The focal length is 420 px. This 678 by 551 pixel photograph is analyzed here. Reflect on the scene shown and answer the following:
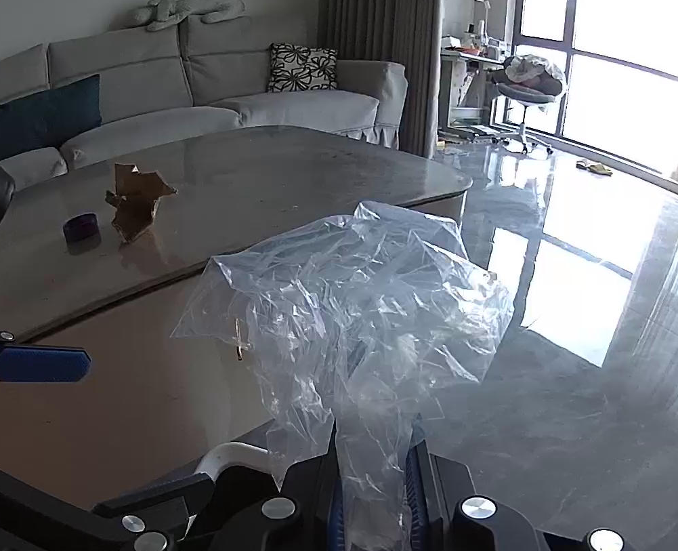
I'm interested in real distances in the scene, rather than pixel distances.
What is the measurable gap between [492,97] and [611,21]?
141.9 centimetres

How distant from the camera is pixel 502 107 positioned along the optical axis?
3641 millimetres

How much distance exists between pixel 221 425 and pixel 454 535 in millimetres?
401

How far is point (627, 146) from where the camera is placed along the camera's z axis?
2882 mm

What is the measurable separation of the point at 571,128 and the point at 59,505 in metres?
4.159

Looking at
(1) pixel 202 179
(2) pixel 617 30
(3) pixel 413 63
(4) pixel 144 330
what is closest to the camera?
(4) pixel 144 330

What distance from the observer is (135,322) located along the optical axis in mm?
311

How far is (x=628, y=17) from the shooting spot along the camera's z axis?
239.6cm

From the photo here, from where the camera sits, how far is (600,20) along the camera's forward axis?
2618 millimetres

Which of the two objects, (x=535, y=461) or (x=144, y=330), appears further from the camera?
(x=535, y=461)

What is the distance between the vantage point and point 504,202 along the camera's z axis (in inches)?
72.32

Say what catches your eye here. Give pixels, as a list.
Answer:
- windows (638, 67)

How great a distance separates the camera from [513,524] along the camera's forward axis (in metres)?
0.062

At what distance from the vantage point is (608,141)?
9.902 ft

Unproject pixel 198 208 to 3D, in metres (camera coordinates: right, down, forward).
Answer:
(-0.169, -0.083, 0.476)

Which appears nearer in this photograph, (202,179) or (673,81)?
(202,179)

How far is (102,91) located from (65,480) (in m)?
1.902

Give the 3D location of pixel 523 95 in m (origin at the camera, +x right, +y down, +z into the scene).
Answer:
(1.386, -1.459, 2.816)
